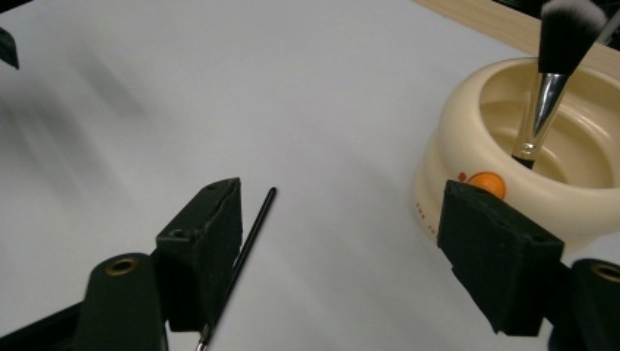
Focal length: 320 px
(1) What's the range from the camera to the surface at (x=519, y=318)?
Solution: roughly 0.068 m
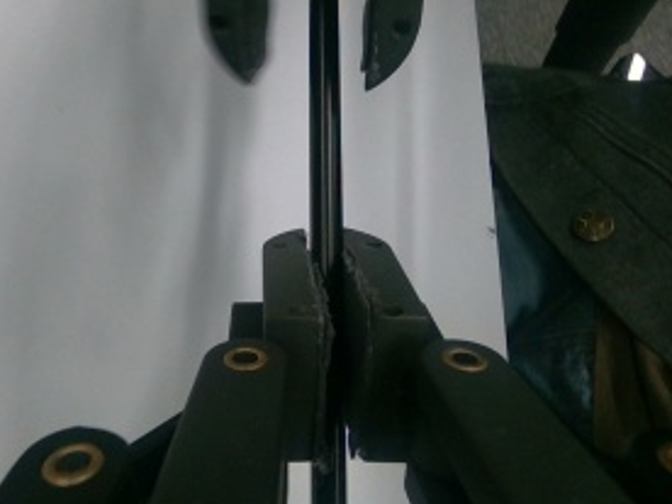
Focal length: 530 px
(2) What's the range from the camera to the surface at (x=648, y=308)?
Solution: roughly 0.250 m
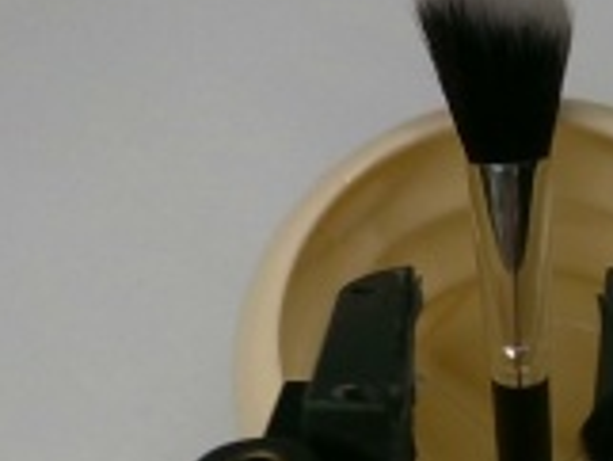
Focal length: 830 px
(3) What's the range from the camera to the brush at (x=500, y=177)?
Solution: roughly 0.146 m
